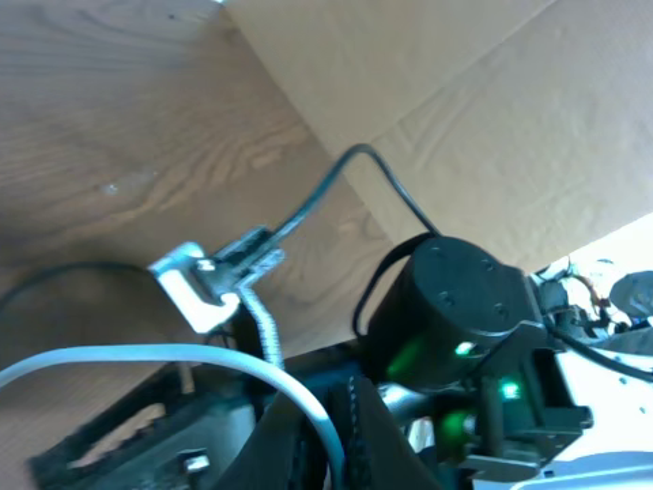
**What's the as-the-crow-flies distance from point x=463, y=117 to point x=514, y=429?
a: 71.5 inches b: 44.9 inches c: 17.7 inches d: 28.2 inches**
d

**Is point x=501, y=256 at a shallower depth than point x=464, y=23?
a: Yes b: No**
b

**Based on this photo, what's the distance between point x=6, y=287 and point x=465, y=259?
a: 7.3 inches b: 26.4 inches c: 50.0 inches d: 13.9 inches**
d

**Who's farther from the camera here, point x=465, y=259 or point x=116, y=121?
a: point x=465, y=259 b: point x=116, y=121**
b

**What's the length of the vector from point x=464, y=23 to point x=501, y=256?
a: 31.5 inches b: 17.6 inches**
b

**Check: point x=514, y=429 nearer than 12 inches to camera?
a: Yes b: No**
a

**How far away from the viewer does point x=6, y=287 sit?
a: 9.5 inches b: 13.8 inches**
b

**point x=463, y=117 further than 19 inches from cam
a: No b: Yes**
b

